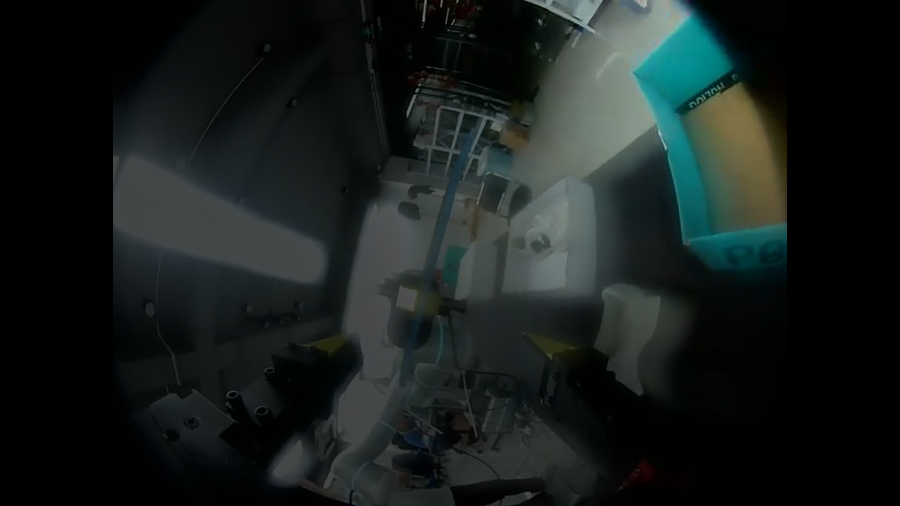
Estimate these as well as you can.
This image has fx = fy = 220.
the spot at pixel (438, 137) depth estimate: 3.85 metres
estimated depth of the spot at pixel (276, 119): 1.84 metres
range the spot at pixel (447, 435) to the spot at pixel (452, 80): 4.72 metres
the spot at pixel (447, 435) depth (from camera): 1.95 metres
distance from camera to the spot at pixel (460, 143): 4.00 metres
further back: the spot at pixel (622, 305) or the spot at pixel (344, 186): the spot at pixel (344, 186)
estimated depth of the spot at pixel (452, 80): 2.57 metres
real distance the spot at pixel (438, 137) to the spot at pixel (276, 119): 2.91 metres
